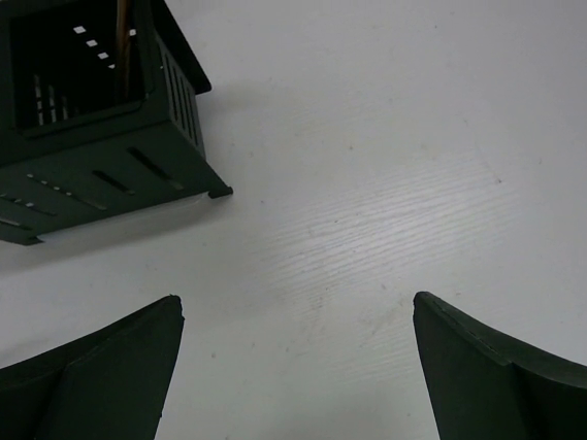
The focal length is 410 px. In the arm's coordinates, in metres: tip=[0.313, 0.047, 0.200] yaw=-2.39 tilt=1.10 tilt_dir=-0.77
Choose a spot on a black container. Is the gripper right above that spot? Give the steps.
Black container: at (95, 139)
Spot straight below the gripper: (327, 324)
Gap right in the image ≈ -0.116 m
Gap up in the image ≈ 0.094 m
Image right, in the arm's axes = (cos(yaw), sin(yaw)) = (cos(-2.39), sin(-2.39)) = (-0.731, -0.683)
Image up, in the arm's axes = (-sin(yaw), cos(yaw)) = (0.683, -0.731)
Move = gap right × image right + gap up × image up = -0.116 × (-0.731, -0.683) + 0.094 × (0.683, -0.731) = (0.149, 0.011) m
Target = tip + move = (0.313, 0.047) + (0.149, 0.011) = (0.462, 0.058) m
Distance to move = √(0.149² + 0.011²) = 0.149 m
Lined up (within 0.02 m)? 0.149 ≥ 0.02, so no
